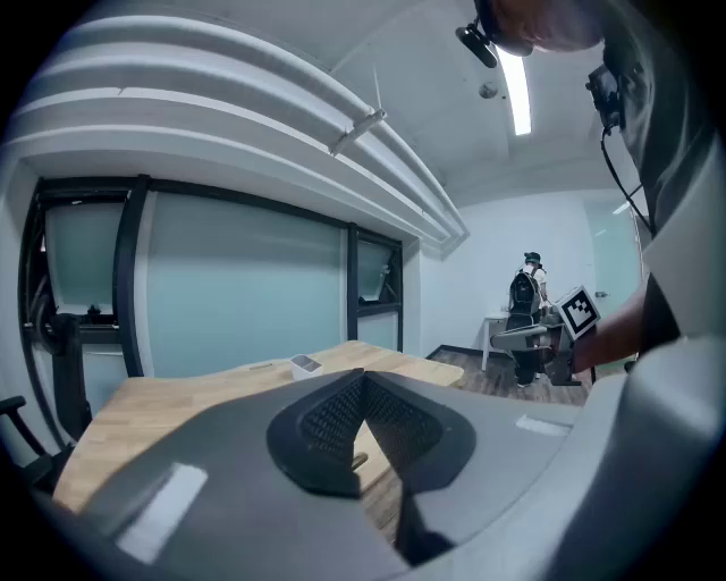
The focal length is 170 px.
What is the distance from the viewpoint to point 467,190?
250.0cm

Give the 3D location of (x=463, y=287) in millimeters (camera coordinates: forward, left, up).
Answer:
(2606, -1669, 12)

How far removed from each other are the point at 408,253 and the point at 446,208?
0.773 metres

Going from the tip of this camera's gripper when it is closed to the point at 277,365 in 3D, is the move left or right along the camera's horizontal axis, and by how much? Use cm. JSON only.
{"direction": "left", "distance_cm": 46.0}

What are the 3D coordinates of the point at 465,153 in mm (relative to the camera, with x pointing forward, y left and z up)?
(2140, -1699, 2234)

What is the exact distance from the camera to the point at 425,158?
92.31 inches

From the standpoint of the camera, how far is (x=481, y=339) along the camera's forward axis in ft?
7.754

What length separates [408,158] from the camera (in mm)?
1033

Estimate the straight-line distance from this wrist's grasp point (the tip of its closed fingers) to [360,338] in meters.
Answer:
1.837

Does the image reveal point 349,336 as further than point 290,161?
Yes

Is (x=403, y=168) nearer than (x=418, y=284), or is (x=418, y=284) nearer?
(x=403, y=168)

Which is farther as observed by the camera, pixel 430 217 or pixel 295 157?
pixel 430 217

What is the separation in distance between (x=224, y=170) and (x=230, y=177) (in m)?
0.077

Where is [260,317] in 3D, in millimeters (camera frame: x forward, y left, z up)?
(1164, 771, -217)

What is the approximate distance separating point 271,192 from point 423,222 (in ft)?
6.220

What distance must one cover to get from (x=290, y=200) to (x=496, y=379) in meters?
2.897

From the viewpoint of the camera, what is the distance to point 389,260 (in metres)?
2.446

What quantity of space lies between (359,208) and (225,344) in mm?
1506

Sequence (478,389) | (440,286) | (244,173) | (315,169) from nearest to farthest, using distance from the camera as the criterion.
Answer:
1. (244,173)
2. (315,169)
3. (478,389)
4. (440,286)

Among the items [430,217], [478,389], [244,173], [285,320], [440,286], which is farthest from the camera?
[440,286]

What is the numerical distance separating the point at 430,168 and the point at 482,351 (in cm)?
315.6

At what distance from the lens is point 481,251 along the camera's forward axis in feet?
7.901

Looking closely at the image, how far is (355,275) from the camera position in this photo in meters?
1.725

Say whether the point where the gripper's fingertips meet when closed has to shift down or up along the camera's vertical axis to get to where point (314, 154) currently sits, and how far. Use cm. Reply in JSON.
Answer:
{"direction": "up", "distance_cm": 97.4}

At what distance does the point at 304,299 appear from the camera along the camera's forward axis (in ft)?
4.718

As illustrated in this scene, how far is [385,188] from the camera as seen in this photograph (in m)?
1.483

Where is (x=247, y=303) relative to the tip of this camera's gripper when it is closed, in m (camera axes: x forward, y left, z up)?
(0.989, 0.841, -0.057)
